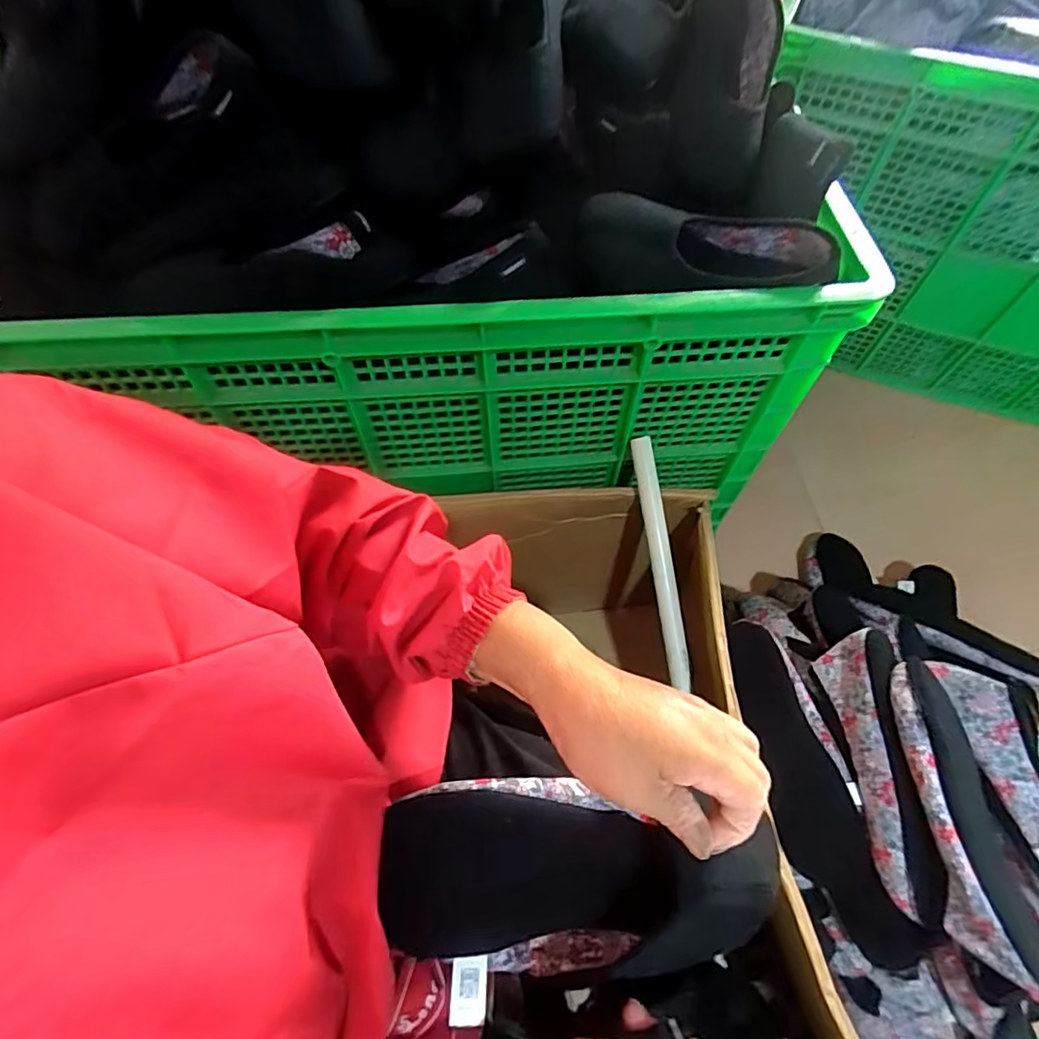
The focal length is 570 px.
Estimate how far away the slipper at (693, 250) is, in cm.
52.0
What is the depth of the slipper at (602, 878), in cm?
34.7
